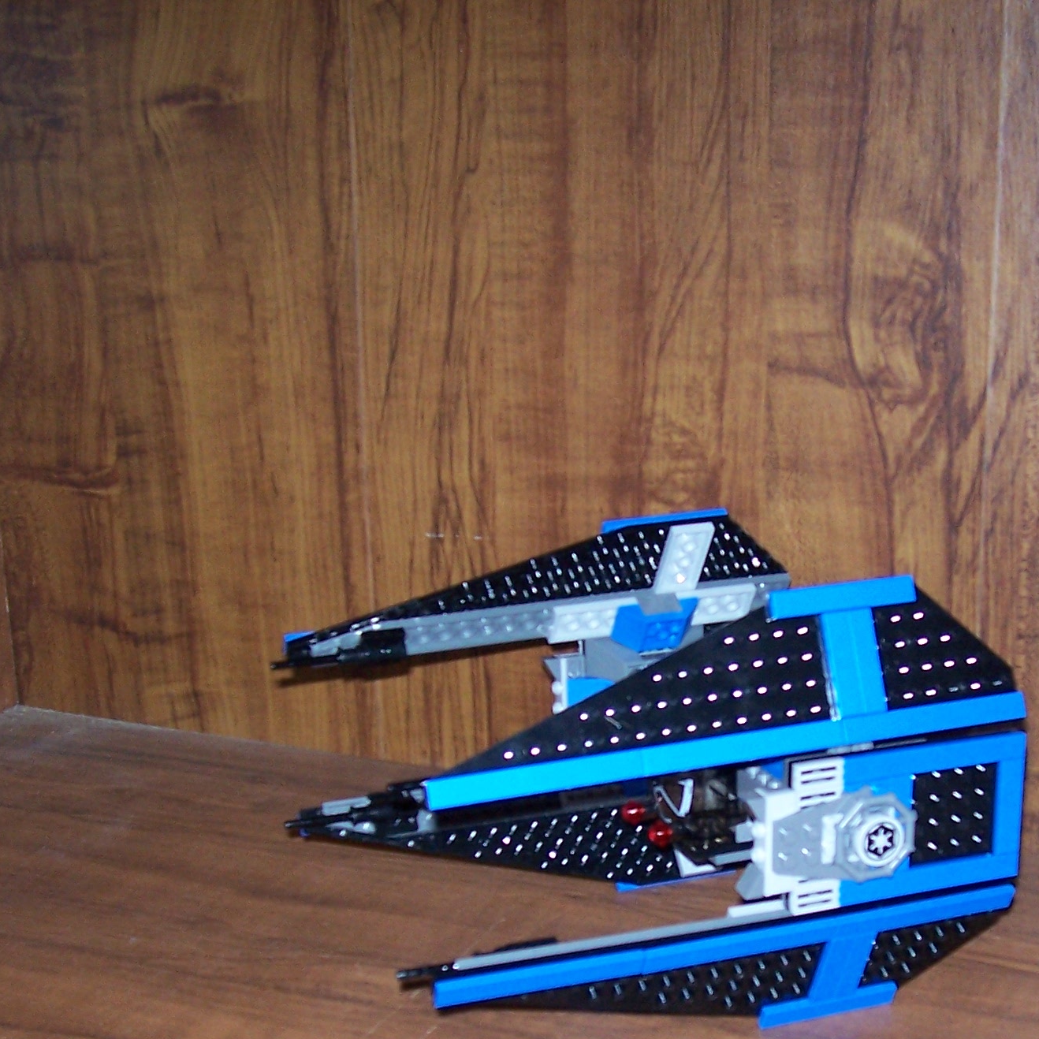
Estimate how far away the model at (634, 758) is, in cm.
66.3
